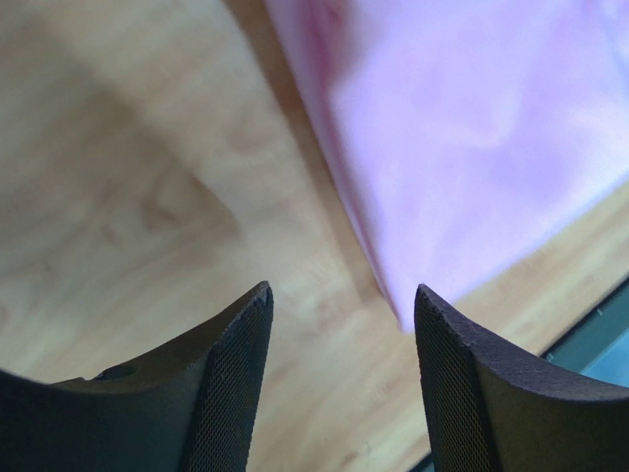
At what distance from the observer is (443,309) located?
0.379 ft

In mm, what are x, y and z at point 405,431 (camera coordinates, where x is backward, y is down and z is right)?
(-344, 162, 76)

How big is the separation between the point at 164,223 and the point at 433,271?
0.383 feet

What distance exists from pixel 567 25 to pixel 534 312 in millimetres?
247

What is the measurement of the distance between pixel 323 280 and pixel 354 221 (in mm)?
38

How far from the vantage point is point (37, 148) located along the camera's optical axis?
0.118 metres

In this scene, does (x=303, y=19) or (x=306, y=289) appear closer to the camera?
(x=303, y=19)

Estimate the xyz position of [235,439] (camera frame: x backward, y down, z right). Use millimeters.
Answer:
(-100, 48, -18)

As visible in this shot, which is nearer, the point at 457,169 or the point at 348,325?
the point at 457,169

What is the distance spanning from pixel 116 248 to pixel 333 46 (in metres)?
0.094

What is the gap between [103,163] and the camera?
0.418 ft

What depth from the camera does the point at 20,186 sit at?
0.398ft

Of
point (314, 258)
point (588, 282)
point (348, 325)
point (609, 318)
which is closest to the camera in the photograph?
point (314, 258)

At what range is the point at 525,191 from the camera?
0.190m

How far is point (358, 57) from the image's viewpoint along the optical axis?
5.13 inches

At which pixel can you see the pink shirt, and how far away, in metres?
[510, 128], 0.171 metres

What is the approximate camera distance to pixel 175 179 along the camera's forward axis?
0.459ft

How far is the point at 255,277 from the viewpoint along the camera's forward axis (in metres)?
0.178
